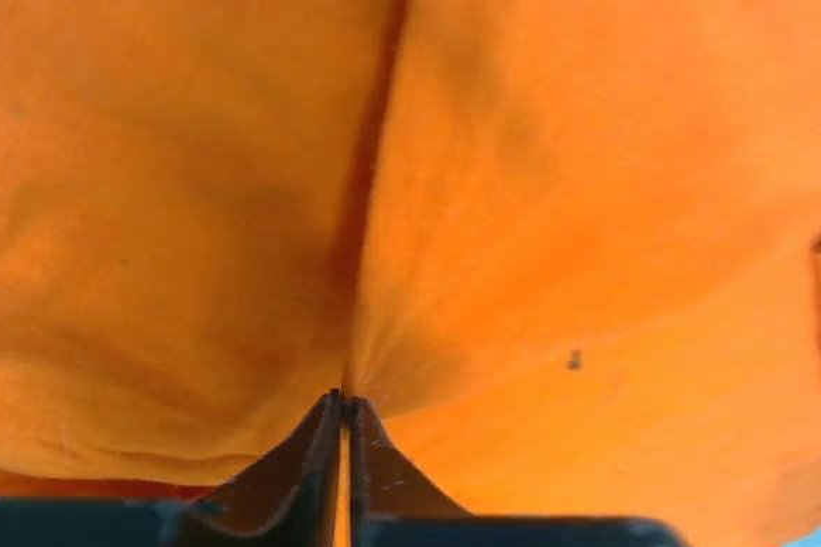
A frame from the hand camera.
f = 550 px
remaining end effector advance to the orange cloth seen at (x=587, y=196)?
6 cm

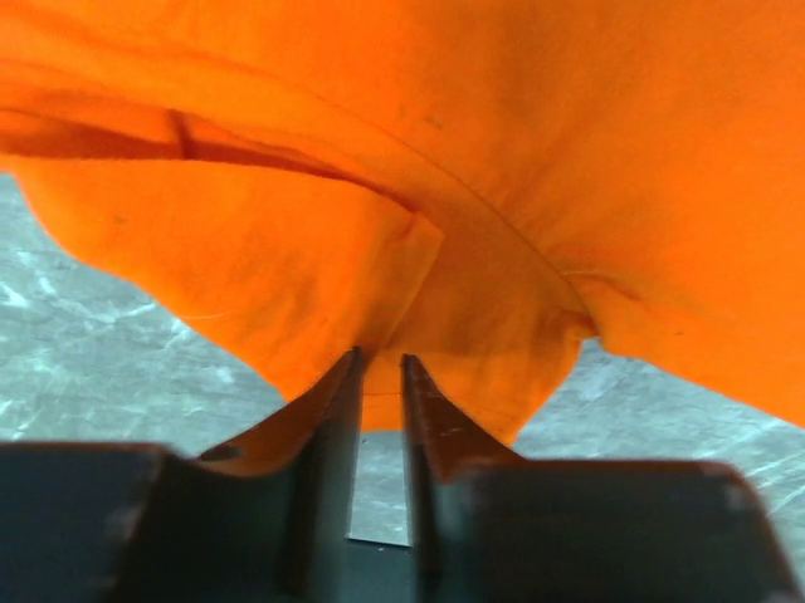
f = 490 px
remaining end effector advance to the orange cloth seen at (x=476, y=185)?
2 cm

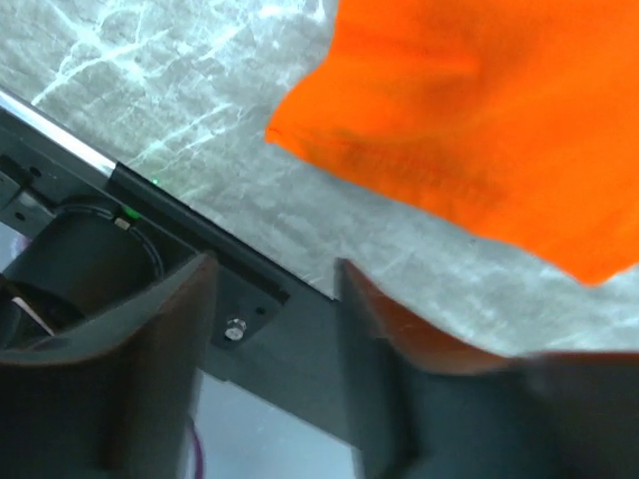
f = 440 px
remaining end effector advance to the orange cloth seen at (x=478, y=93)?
5 cm

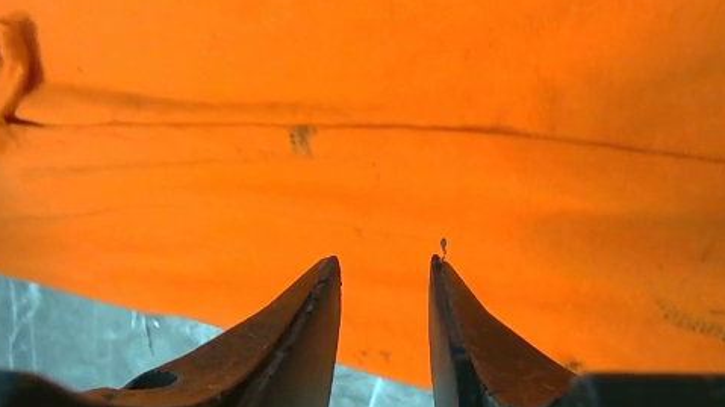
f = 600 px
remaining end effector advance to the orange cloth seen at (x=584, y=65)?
7 cm

